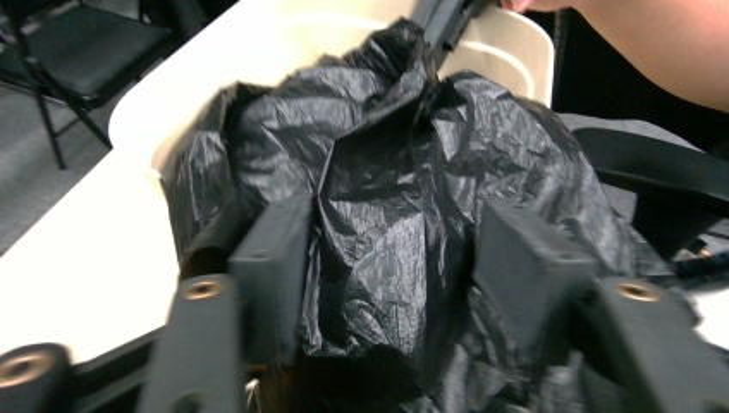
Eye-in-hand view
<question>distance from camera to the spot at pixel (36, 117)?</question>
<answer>Approximately 158.0 centimetres.</answer>
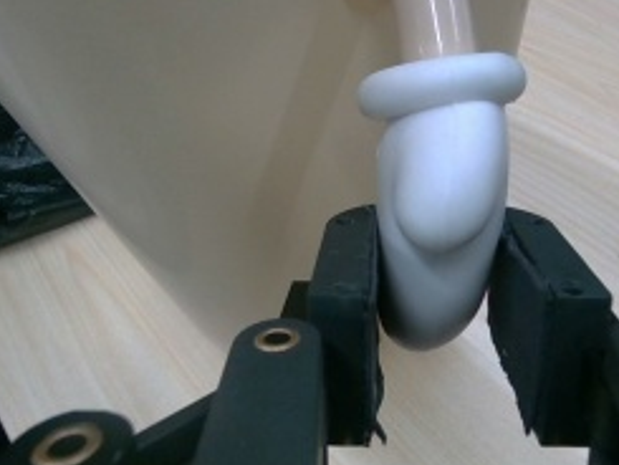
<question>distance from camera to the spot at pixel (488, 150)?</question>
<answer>Approximately 7.8 centimetres.</answer>
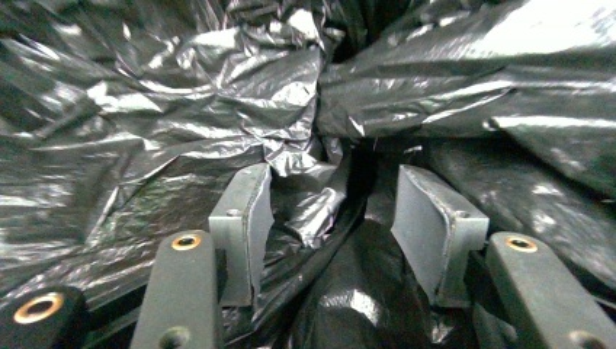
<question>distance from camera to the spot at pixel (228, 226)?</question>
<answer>Approximately 7.5 centimetres.</answer>
